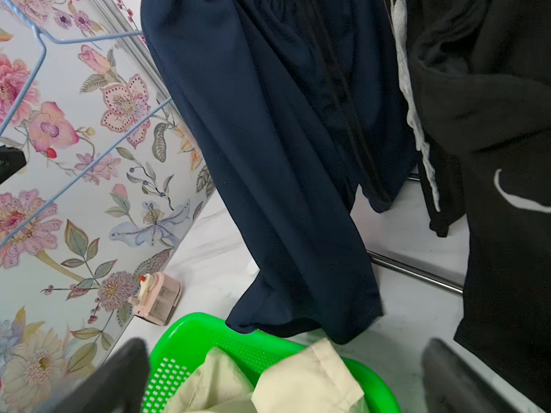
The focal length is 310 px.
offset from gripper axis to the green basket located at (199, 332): 134 millimeters to the left, 324 millimeters down
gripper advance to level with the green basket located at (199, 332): 271 millimeters
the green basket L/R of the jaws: Left
